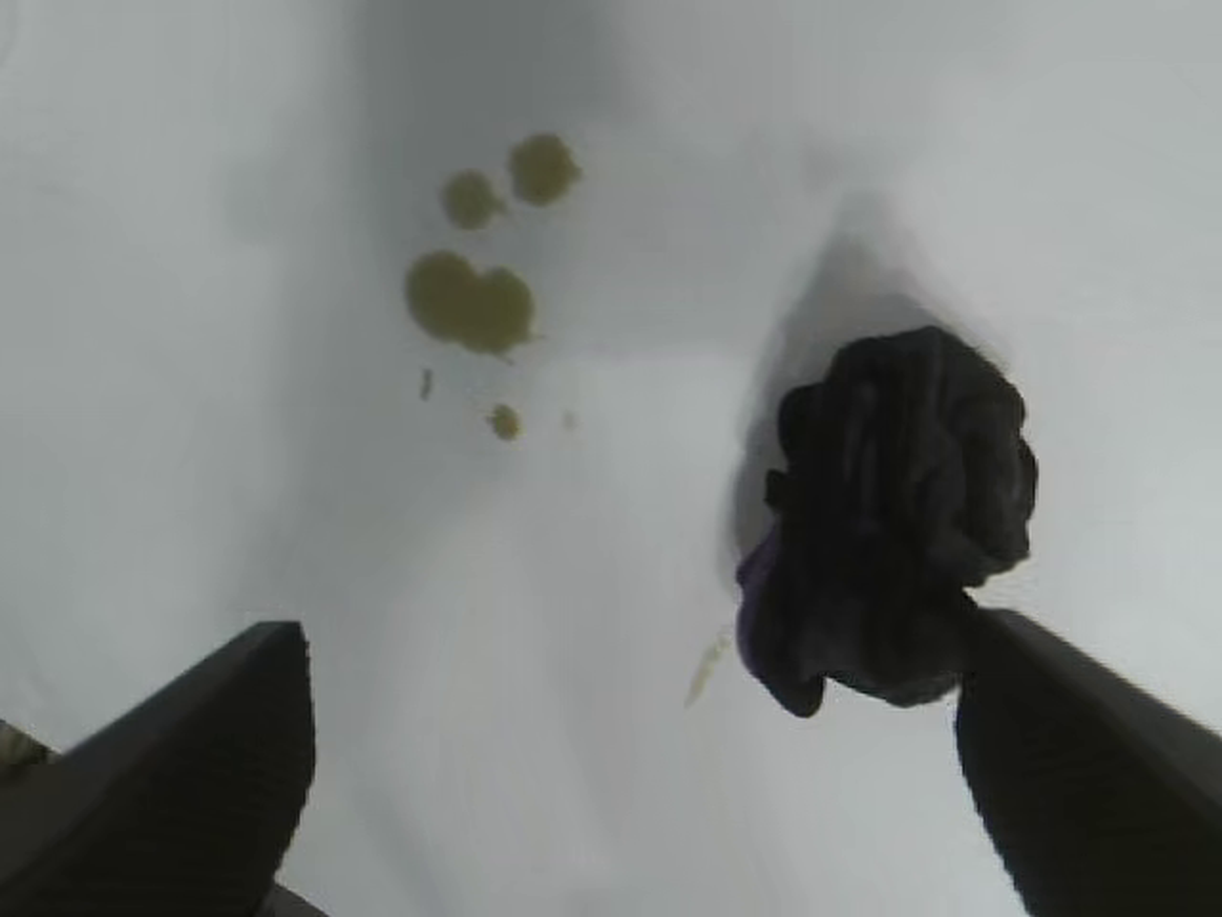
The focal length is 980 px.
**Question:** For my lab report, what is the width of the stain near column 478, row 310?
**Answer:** approx. 2.1cm

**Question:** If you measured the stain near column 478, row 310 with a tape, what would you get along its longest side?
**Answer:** approx. 4.0cm

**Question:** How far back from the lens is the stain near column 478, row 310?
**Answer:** approx. 28.7cm

